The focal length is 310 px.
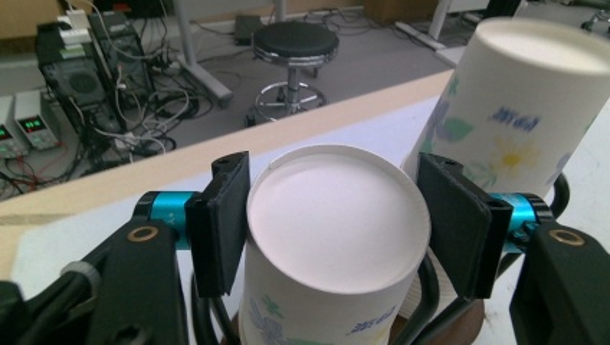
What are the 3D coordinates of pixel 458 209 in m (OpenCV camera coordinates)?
(0.039, 0.009, 0.080)

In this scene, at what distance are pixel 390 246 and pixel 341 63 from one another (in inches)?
78.58

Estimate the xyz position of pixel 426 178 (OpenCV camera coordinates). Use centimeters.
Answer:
(3.9, 0.2, 9.9)

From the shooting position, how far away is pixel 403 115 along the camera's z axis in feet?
1.40

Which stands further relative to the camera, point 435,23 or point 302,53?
point 435,23

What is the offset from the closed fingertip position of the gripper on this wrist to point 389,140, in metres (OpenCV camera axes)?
(0.094, -0.047, 0.273)

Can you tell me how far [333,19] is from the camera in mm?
2483

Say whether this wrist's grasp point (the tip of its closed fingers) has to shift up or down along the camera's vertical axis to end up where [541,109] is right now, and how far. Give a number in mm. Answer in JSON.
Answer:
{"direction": "up", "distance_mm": 30}

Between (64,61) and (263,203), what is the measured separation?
53.03 inches

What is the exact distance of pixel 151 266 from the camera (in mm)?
59

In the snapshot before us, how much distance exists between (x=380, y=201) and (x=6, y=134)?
1635mm

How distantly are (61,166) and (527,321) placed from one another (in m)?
1.59

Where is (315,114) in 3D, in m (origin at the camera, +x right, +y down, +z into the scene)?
(0.015, -0.084, 0.453)

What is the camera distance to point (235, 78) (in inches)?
69.08

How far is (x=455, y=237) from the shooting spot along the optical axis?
0.265ft

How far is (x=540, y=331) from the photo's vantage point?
6.3 centimetres

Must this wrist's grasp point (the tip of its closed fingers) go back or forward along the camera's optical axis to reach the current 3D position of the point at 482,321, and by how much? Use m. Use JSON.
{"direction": "forward", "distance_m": 0.113}

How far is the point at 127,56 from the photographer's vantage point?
4.346 ft

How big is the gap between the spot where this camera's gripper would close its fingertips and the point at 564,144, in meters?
0.09

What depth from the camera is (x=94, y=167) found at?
4.120 ft

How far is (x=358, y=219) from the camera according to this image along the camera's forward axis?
0.09m

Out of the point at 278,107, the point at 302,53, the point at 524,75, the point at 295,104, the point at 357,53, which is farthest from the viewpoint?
the point at 357,53

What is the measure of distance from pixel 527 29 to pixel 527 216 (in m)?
0.10

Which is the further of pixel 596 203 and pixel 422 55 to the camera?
pixel 422 55

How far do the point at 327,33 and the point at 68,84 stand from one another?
3.180 ft

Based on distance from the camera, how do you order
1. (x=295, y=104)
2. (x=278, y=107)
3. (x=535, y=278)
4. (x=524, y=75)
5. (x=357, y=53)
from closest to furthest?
(x=535, y=278)
(x=524, y=75)
(x=295, y=104)
(x=278, y=107)
(x=357, y=53)
